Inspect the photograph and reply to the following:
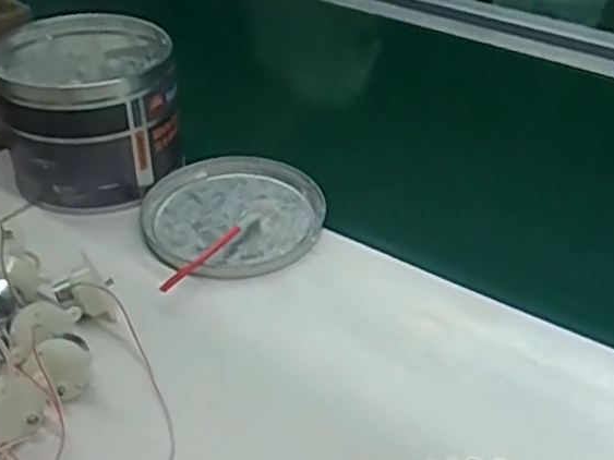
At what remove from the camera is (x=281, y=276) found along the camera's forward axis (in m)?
0.475

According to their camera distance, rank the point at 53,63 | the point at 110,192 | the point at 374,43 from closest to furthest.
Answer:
the point at 110,192, the point at 53,63, the point at 374,43

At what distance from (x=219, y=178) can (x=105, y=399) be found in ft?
0.721

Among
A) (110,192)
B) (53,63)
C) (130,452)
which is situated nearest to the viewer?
(130,452)

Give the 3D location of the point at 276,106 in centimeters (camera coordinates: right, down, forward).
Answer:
(-8.1, -33.1, 189.7)

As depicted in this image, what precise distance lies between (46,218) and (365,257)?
0.773 feet

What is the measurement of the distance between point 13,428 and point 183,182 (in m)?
0.243

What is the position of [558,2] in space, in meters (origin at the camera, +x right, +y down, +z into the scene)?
(0.384, -0.347, 1.072)

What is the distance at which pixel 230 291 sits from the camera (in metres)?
0.462

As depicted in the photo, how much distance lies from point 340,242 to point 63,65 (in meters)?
0.276

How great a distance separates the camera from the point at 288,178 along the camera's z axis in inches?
22.04

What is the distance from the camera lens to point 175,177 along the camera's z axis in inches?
21.54

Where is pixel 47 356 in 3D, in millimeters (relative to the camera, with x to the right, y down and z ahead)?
(-137, 67, 379)

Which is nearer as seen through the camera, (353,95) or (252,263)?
(252,263)

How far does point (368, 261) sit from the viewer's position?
479 millimetres

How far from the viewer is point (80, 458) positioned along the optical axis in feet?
1.179

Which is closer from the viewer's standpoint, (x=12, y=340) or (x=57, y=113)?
(x=12, y=340)

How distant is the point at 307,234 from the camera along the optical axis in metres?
0.506

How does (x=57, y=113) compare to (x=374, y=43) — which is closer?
(x=57, y=113)

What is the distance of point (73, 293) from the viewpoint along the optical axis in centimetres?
42.0

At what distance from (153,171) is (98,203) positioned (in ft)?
0.149

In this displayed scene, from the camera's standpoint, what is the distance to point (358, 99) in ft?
6.474

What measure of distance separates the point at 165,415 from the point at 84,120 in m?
0.210
